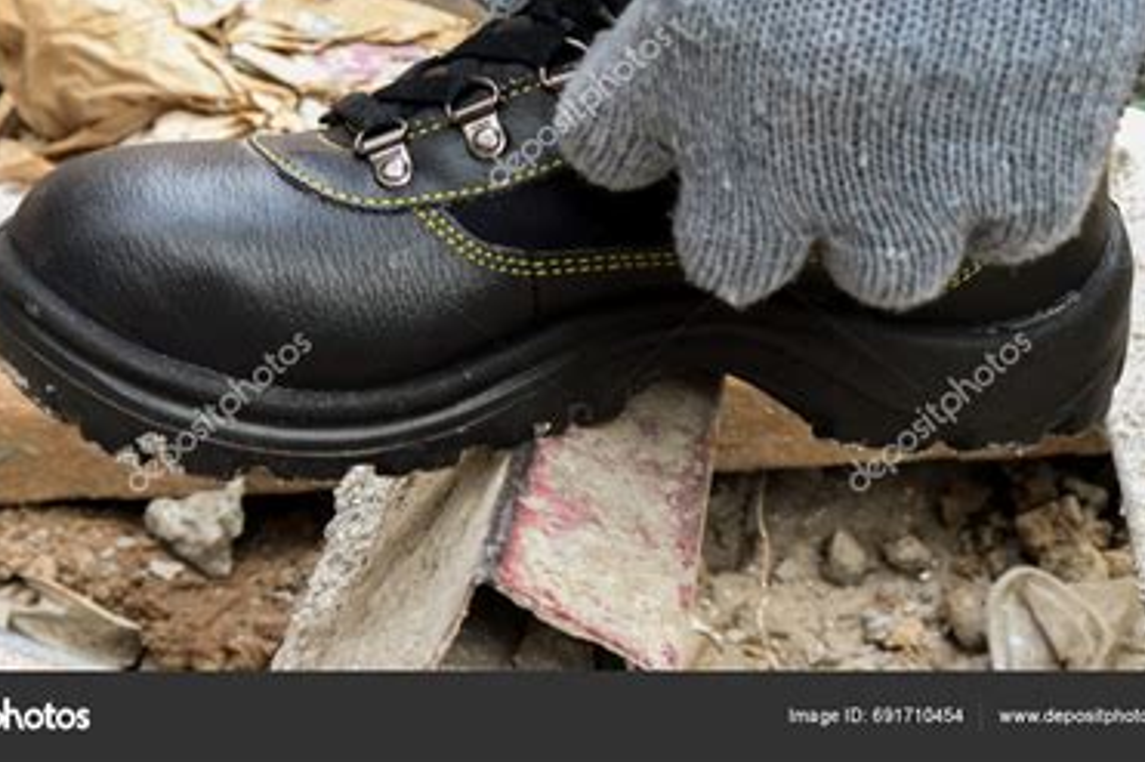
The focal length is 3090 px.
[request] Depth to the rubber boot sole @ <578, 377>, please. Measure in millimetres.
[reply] 813 millimetres
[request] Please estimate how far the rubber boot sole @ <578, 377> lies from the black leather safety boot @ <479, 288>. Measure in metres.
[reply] 0.04 metres
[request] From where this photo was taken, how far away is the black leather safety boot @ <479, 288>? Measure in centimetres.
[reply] 79 centimetres
